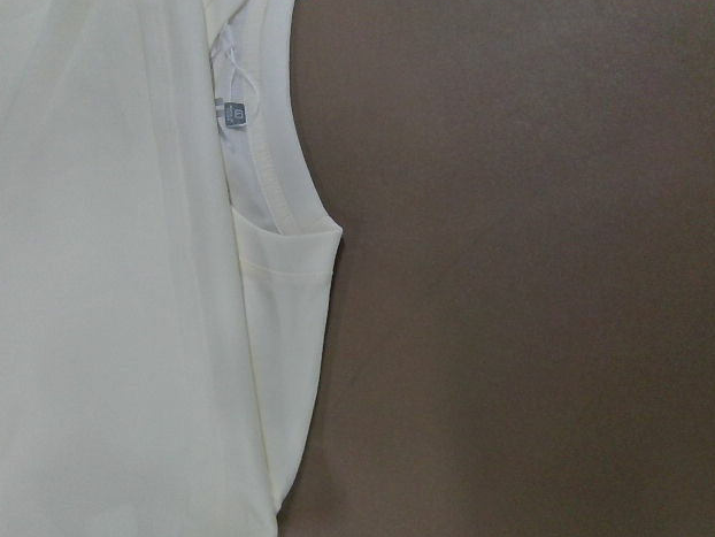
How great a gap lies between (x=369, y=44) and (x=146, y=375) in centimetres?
22.0

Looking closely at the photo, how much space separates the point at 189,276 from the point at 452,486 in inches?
6.94

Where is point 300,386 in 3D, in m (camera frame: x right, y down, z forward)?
(-0.029, 0.059, 0.267)

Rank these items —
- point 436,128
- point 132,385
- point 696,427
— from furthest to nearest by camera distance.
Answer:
point 132,385 > point 436,128 > point 696,427

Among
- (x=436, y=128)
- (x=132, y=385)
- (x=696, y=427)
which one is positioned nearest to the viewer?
(x=696, y=427)

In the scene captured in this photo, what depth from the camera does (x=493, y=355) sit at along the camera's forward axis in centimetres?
24.7

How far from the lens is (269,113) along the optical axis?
0.968 feet

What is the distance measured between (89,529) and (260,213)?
0.198 m

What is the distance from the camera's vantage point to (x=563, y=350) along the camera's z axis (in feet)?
0.783

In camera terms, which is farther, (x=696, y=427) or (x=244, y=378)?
(x=244, y=378)

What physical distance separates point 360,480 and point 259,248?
0.420 ft

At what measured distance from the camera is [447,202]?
26.4 cm

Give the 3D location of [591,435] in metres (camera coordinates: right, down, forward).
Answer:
(0.102, 0.072, 0.230)

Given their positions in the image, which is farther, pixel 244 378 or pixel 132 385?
pixel 132 385

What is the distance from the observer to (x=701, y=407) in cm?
22.0

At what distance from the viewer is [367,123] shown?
283 mm

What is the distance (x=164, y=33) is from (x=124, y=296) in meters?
0.161

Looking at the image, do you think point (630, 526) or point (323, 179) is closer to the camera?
point (630, 526)

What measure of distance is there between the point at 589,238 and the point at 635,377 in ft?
0.210

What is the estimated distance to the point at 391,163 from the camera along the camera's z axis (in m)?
0.276

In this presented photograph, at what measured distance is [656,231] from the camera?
23.5cm

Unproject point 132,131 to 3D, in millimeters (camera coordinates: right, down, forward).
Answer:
(-136, -83, 323)

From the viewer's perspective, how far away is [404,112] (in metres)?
0.278
